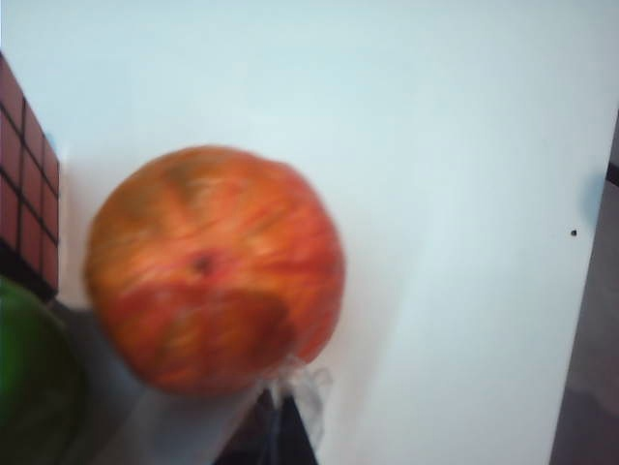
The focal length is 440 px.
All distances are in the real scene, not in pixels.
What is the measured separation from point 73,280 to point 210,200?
0.088 m

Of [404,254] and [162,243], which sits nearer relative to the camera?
[162,243]

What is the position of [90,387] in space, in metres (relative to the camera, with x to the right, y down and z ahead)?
(-0.073, 0.049, 0.142)

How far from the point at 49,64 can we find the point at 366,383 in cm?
18.5

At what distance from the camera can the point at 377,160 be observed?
0.683 ft

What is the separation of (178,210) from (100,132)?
0.111m

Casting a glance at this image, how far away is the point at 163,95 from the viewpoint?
195 mm

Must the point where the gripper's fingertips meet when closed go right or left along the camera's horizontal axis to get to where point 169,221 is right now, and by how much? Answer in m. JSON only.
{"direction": "left", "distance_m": 0.022}

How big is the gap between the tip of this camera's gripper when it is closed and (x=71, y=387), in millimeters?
51

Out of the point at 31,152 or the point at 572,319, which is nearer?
the point at 31,152

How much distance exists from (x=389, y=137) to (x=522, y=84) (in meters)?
0.100

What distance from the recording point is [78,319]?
0.491 feet

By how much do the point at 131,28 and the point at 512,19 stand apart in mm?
227

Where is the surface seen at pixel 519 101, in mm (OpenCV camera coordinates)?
(114, -75, 249)

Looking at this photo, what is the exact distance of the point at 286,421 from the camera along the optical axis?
8.5cm

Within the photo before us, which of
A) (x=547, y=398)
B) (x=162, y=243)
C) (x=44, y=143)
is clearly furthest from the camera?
(x=547, y=398)

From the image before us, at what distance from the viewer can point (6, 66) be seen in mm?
123

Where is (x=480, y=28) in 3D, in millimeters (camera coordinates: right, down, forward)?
(99, -124, 268)

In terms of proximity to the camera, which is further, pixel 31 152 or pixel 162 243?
pixel 31 152

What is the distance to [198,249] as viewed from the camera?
0.297ft

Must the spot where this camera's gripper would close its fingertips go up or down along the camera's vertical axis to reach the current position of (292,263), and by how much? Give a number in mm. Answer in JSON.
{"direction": "up", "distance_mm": 31}

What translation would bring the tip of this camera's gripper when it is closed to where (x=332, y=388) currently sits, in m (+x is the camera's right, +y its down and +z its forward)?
(0.015, 0.018, 0.065)

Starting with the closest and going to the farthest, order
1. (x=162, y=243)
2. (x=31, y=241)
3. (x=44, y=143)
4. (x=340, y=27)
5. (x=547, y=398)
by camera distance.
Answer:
1. (x=162, y=243)
2. (x=31, y=241)
3. (x=44, y=143)
4. (x=547, y=398)
5. (x=340, y=27)

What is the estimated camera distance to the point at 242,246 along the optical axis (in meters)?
0.093

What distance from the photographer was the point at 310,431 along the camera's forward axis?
15.0cm

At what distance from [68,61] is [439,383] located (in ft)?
0.671

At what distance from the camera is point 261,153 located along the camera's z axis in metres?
0.195
